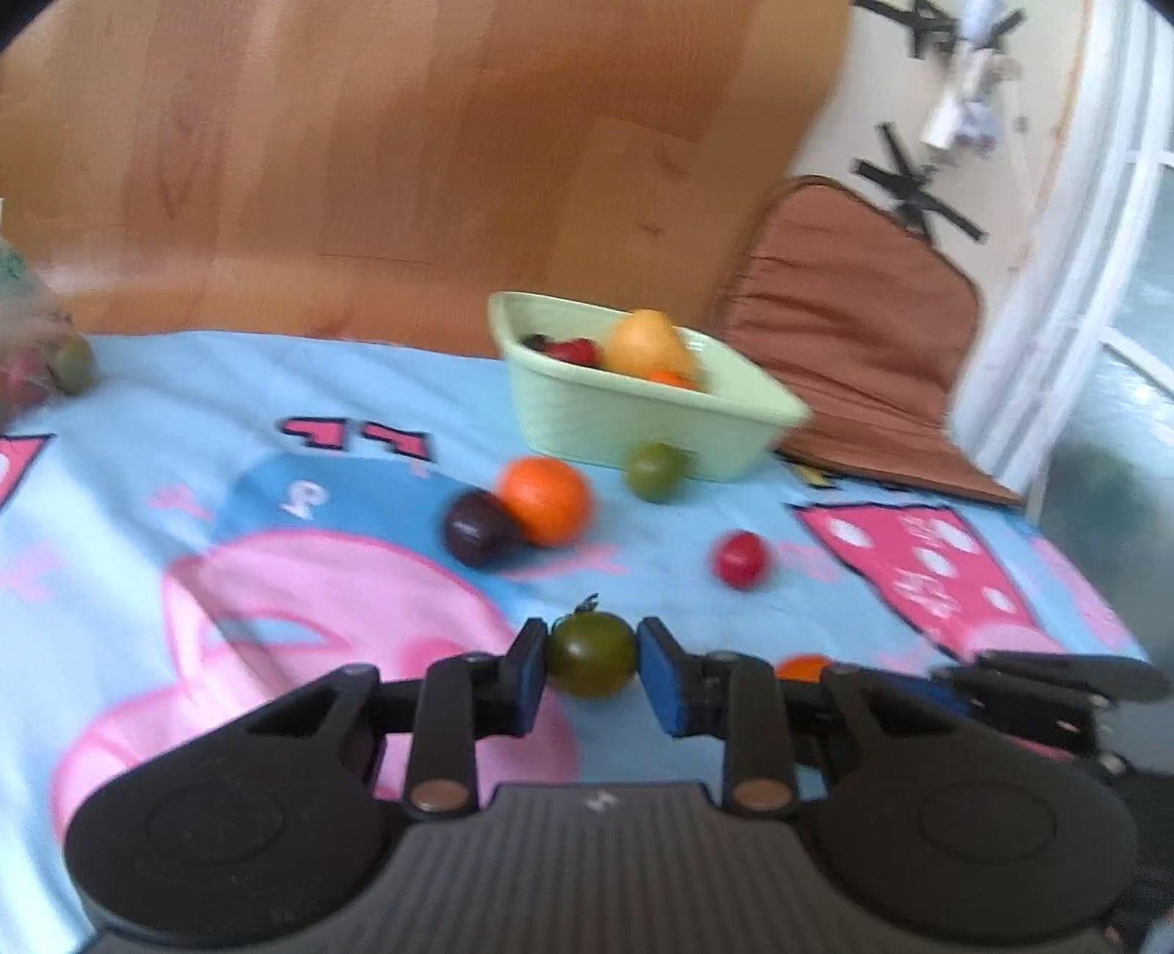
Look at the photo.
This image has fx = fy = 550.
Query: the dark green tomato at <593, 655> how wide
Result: Approximately 27 millimeters
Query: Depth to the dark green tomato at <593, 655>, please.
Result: Approximately 143 millimeters
